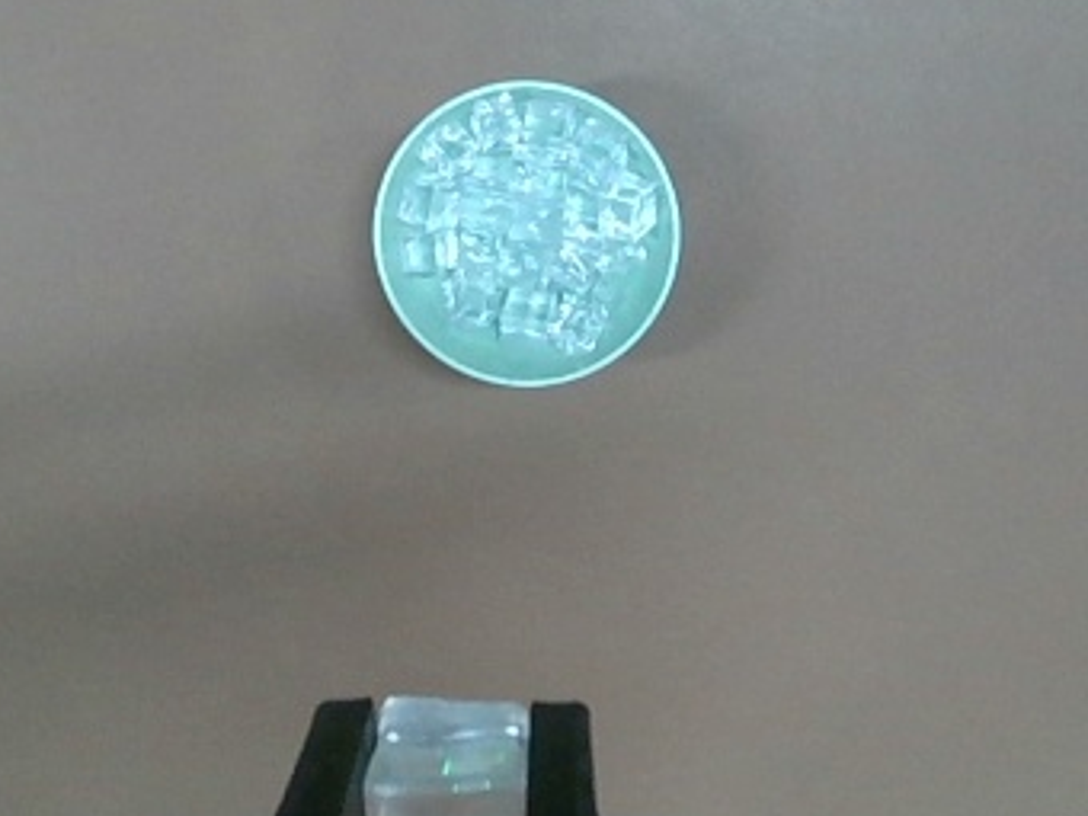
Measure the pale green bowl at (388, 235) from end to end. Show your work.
Real size ≈ 13.5 cm
Opposite edges: (376, 215), (681, 253)
Size in the image = √((681 - 376)² + (253 - 215)²) = 307 px
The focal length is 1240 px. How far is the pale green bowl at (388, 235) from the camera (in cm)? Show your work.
Depth = focal length · real size / size in the image = 1240 · 13.5 / 307 = 54.5 cm
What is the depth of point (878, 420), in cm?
59.9
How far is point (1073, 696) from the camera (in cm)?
61.7
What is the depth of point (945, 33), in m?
0.566
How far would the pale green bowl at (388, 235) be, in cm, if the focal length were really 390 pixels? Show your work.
Depth = focal length · real size / size in the image = 390 · 13.5 / 307 = 17.1 cm
